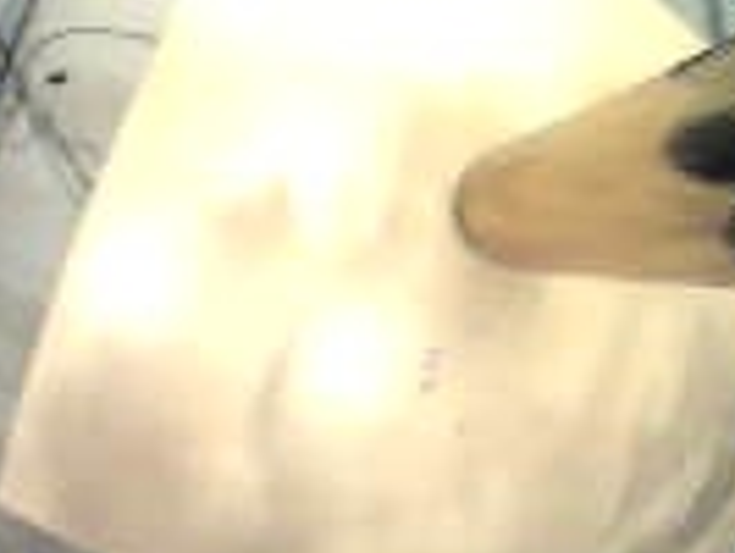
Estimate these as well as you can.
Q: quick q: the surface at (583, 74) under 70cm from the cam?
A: yes
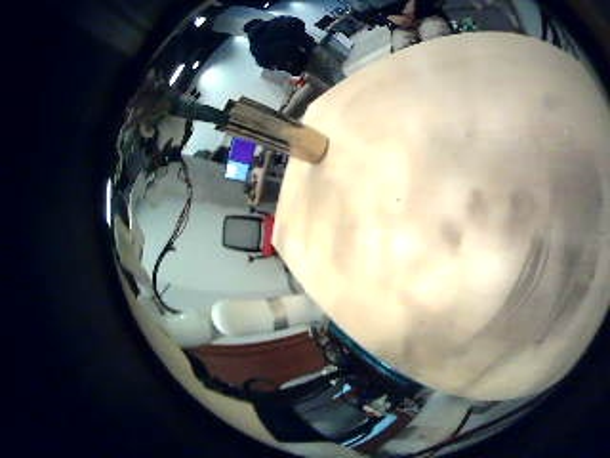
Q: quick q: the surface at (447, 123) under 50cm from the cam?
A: yes
